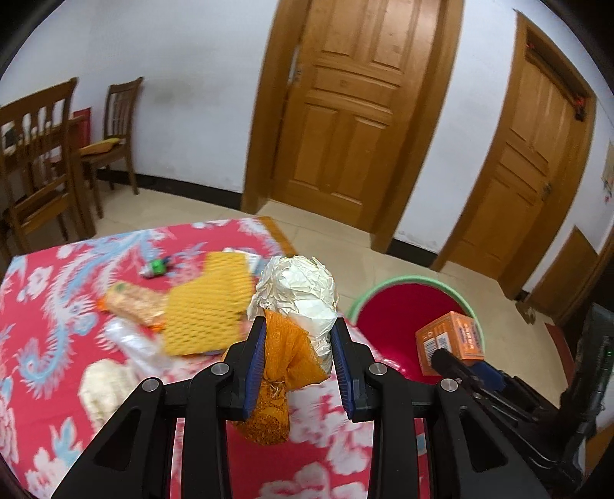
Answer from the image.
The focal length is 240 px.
Prompt: How far off is point (121, 283) from whoever took this picture, in metres?
Response: 0.22 meters

Prompt: Tell me how far into the scene point (182, 145) sits, measured from the camera. Use metres.
Response: 1.31 meters

Prompt: Which one is closer up, point (130, 166) or point (350, 363)?
Response: point (350, 363)

Prompt: Order point (151, 209) and point (386, 95) by distance to the camera: which is closest?
Response: point (386, 95)

Prompt: From this vantage point, how far off is point (376, 131), in metres?
Response: 1.25 meters

Prompt: Estimate how far point (130, 166) lies from point (386, 95) in the physical scene. Use metres.
Response: 1.80 meters

